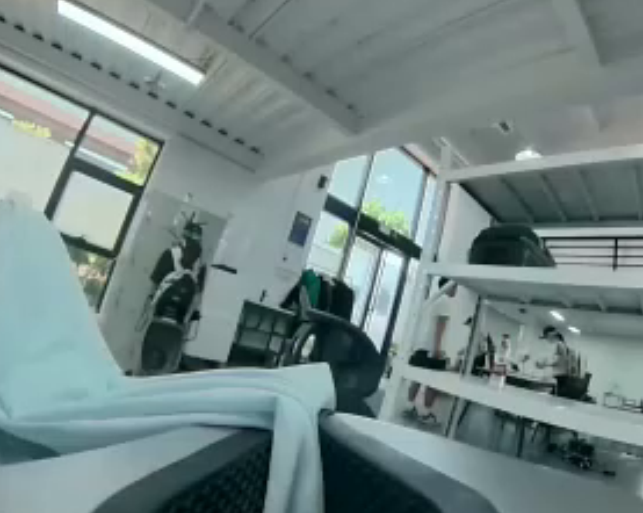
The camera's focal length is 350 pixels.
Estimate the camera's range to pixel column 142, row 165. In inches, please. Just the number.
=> 152.2
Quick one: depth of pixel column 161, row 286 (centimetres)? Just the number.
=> 264.5
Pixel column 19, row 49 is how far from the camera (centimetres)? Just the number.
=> 260.5
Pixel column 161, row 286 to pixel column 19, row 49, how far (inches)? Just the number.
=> 120.0
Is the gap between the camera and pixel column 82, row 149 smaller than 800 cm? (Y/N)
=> Y
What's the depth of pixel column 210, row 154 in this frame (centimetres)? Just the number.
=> 406.2
